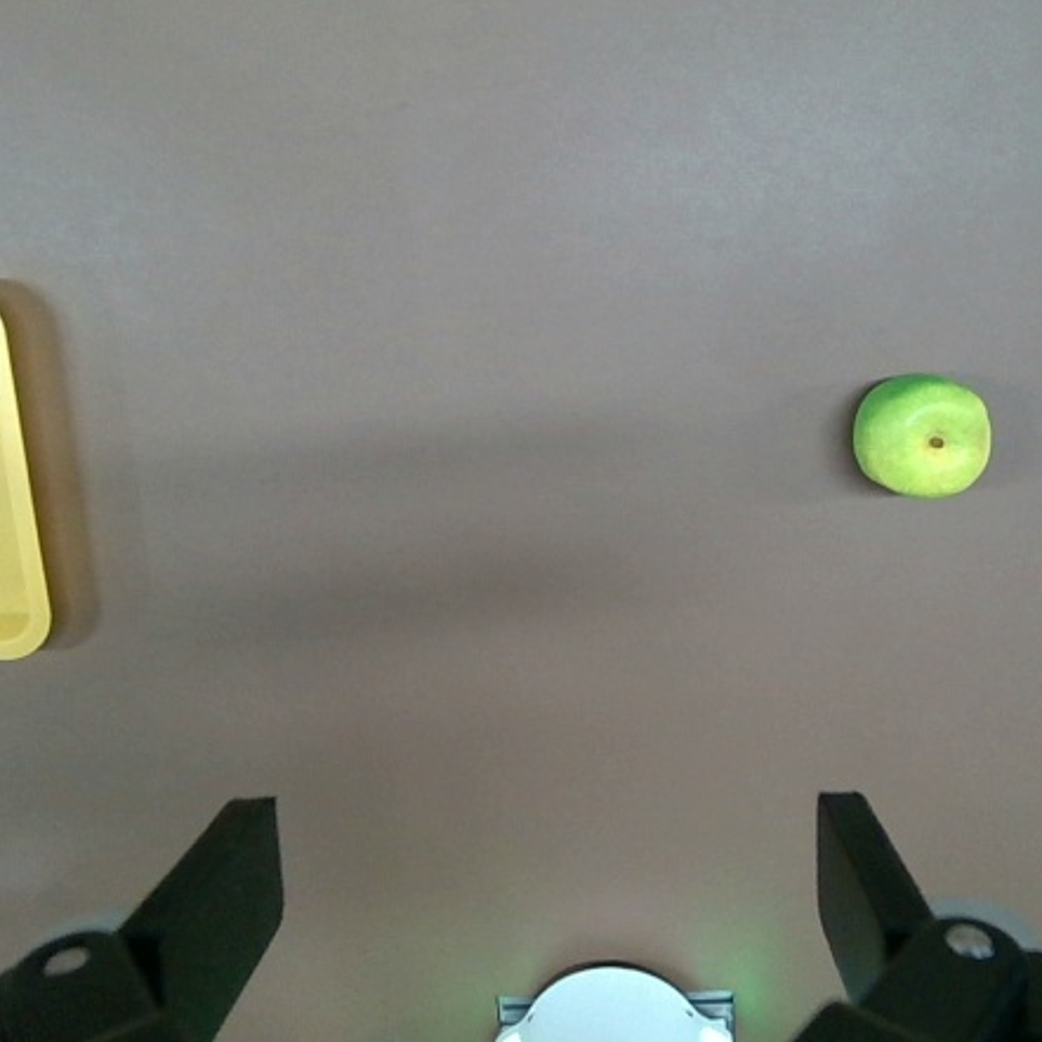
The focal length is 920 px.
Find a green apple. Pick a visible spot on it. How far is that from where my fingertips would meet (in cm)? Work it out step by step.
Where the fingertips would meet: pixel (549, 812), depth ≈ 16.4 cm
Green apple: pixel (920, 427), depth ≈ 54.7 cm
Forward = object depth - fingertip depth = 54.7 - 16.4 = 38.3 cm
Right of the fingertips ≈ 19.8 cm
Down from the fingertips ≈ -9.1 cm
Distance = sqrt(forward^2 + right^2 + down^2) = sqrt(38.3^2 + 19.8^2 + (-9.1)^2) = 44.1 cm
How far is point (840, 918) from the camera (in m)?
0.13
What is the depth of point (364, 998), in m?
0.73
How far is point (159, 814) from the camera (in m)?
0.70
